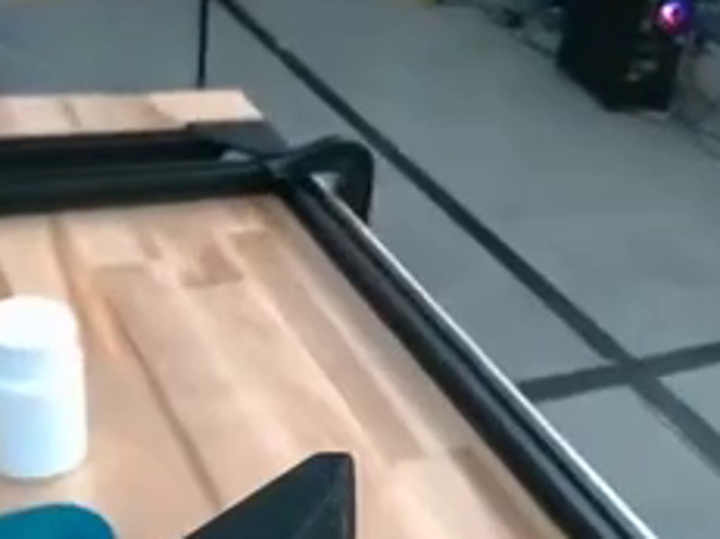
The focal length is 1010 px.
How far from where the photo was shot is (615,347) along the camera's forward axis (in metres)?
2.244

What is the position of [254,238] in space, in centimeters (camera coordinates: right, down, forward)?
(-6.5, -1.9, 65.9)

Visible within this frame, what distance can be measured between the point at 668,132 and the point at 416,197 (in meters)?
1.236

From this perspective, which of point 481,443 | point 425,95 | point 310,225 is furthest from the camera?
point 425,95

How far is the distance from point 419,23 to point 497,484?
394.7 centimetres

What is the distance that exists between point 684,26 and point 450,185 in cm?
123.0

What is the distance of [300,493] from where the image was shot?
9.2 centimetres

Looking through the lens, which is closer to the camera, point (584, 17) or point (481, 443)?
point (481, 443)

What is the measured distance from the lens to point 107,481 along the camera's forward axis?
454mm

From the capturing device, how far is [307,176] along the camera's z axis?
0.701 m

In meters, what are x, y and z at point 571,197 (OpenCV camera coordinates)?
(0.622, -0.209, 2.922)

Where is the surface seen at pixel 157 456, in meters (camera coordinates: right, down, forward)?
(-0.090, 0.085, 0.472)

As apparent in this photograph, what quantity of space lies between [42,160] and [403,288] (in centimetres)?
25.7

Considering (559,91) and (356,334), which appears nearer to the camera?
(356,334)

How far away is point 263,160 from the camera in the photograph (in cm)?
71.1

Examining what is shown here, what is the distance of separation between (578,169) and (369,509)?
2.780 m

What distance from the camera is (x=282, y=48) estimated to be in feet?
12.298

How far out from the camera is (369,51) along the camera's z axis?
3.842 meters

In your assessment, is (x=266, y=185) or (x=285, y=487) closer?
(x=285, y=487)

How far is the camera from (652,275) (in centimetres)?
257.5

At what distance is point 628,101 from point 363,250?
3.159 m

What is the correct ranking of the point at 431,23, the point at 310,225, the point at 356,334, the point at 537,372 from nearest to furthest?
the point at 356,334 < the point at 310,225 < the point at 537,372 < the point at 431,23

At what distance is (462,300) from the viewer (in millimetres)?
2349
